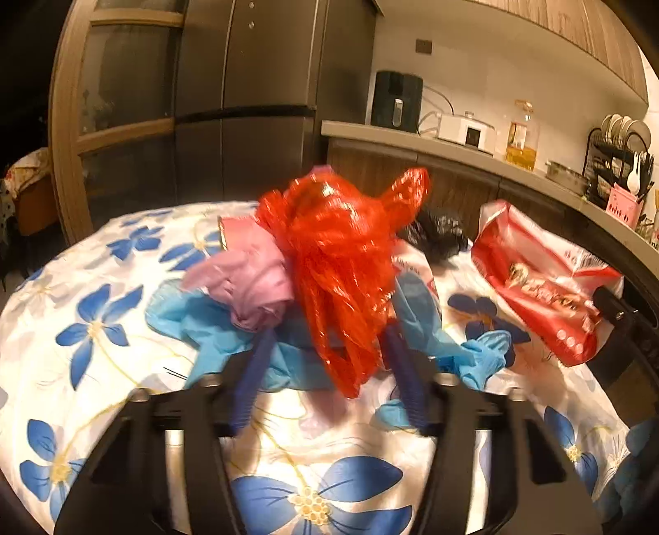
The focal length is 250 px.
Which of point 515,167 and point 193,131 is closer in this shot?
point 515,167

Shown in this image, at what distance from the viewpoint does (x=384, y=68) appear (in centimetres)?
102.3

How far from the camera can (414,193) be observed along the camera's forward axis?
161 millimetres

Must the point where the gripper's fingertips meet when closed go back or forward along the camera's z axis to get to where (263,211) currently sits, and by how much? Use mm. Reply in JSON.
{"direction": "forward", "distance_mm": 34}

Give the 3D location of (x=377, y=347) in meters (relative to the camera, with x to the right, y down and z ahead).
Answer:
(0.023, 0.036, 0.112)

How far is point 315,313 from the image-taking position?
0.121 meters

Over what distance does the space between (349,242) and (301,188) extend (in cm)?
4.3

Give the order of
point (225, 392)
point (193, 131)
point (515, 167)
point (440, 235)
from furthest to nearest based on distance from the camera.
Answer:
point (193, 131), point (515, 167), point (440, 235), point (225, 392)

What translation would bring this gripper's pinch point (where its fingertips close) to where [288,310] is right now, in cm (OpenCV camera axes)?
(-2.2, -1.1, 1.3)

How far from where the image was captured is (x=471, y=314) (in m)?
0.222

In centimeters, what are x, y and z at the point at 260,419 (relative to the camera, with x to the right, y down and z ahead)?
(-3.9, 8.6, 12.5)

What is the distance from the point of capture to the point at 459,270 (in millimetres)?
308

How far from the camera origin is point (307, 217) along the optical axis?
0.127m

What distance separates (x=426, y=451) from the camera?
11.4cm

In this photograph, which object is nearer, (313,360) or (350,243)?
(350,243)

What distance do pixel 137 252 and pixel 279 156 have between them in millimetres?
652

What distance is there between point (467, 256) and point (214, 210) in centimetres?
42.2

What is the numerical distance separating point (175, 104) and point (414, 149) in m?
1.054

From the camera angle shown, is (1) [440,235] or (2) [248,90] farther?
(2) [248,90]

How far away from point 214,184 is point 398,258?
0.996 m

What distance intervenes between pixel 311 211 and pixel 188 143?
1.116 metres

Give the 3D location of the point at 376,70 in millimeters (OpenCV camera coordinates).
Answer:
(262, -1069, 1044)

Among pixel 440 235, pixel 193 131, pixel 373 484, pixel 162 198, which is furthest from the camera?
pixel 162 198

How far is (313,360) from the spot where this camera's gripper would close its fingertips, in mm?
28

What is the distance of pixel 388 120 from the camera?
3.084 ft

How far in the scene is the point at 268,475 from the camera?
96 millimetres

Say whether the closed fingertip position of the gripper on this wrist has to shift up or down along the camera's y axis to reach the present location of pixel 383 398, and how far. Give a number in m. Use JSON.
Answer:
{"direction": "down", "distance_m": 0.048}
